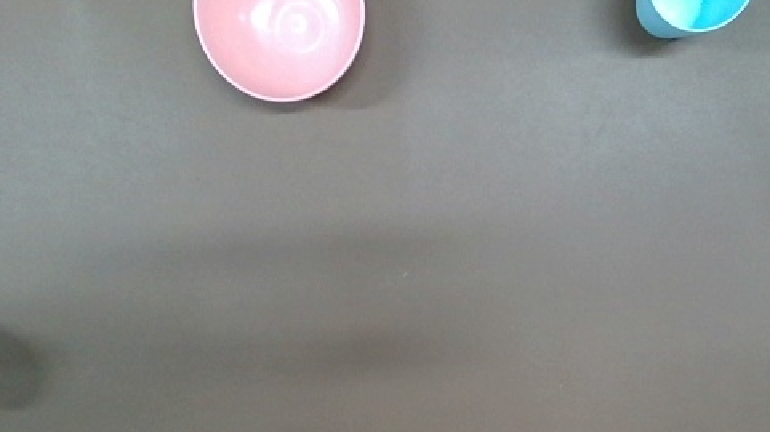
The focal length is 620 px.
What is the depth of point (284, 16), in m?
0.514
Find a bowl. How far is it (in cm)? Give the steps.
Position in the image: (280, 8)
Edges: (194, 8), (364, 8)
Size in the image = 364 - 194 = 170 px
Actual size: about 13.2 cm
Depth = focal length * actual size / size in the image = 620 * 13.2 / 170 = 48.1 cm
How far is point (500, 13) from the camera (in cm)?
51.5
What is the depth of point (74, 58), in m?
0.537
